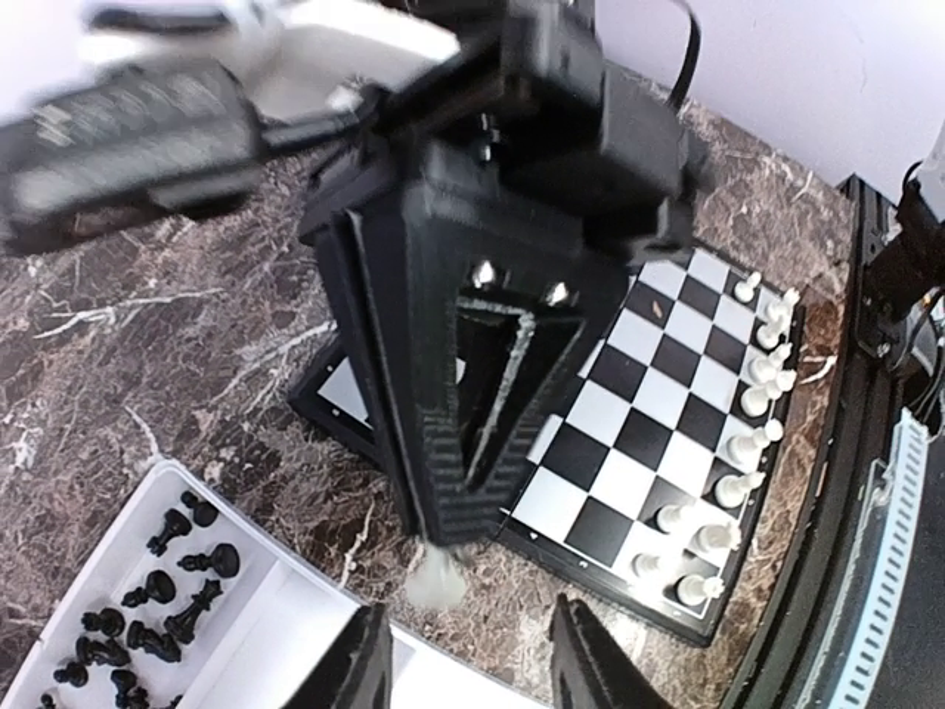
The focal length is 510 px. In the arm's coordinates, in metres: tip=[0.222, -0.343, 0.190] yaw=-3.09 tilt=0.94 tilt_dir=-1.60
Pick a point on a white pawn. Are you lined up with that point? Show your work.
White pawn: pixel (733, 488)
Where the gripper would land if lowered straight down: (437, 622)
Offset right in the image ≈ 0.170 m
Offset up in the image ≈ 0.062 m
Image right, in the arm's axes = (cos(yaw), sin(yaw)) = (cos(-3.09), sin(-3.09)) = (-0.999, -0.052)
Image up, in the arm's axes = (-sin(yaw), cos(yaw)) = (0.052, -0.999)
Move = offset right × image right + offset up × image up = 0.170 × (-0.999, -0.052) + 0.062 × (0.052, -0.999) = (-0.167, -0.071) m
New position = tip + move = (0.222, -0.343) + (-0.167, -0.071) = (0.055, -0.414) m
Distance to move = √((-0.167)² + (-0.071)²) = 0.181 m
Lined up (within 0.02 m)? 0.181 ≥ 0.02, so no
